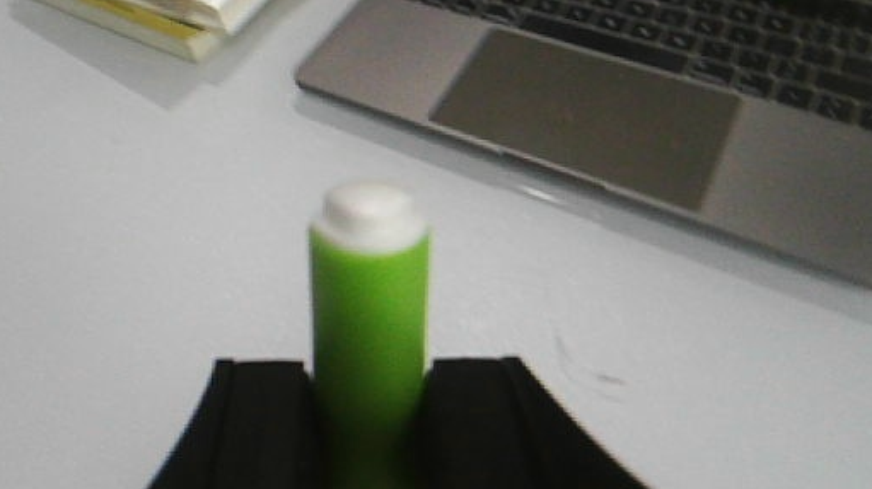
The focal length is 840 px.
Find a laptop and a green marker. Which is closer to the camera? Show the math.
Laptop: at (651, 2), depth ≈ 48.8 cm
Green marker: at (369, 234), depth ≈ 9.5 cm
Comparison: 9.5 < 48.8
Closer: green marker
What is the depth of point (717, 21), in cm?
47.2
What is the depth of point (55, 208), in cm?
42.3
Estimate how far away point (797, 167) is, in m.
0.397
